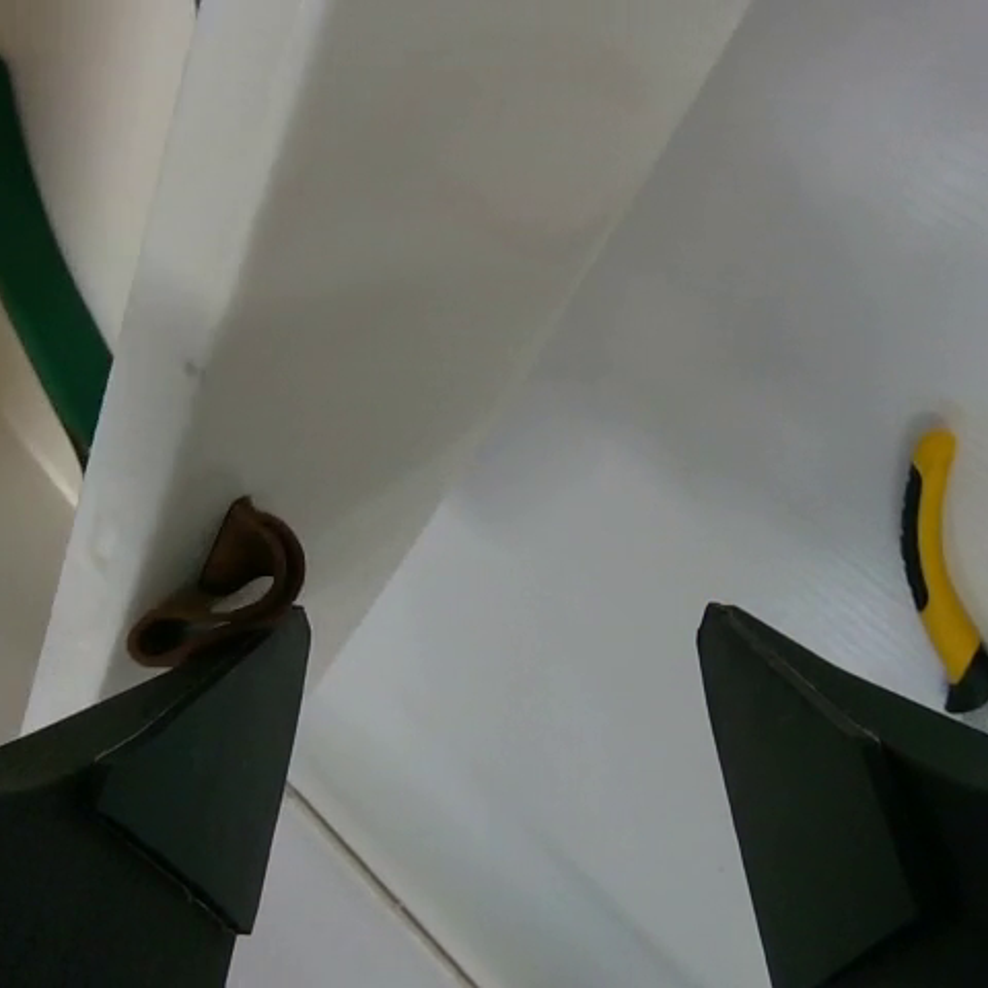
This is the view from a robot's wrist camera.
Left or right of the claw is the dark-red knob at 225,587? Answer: left
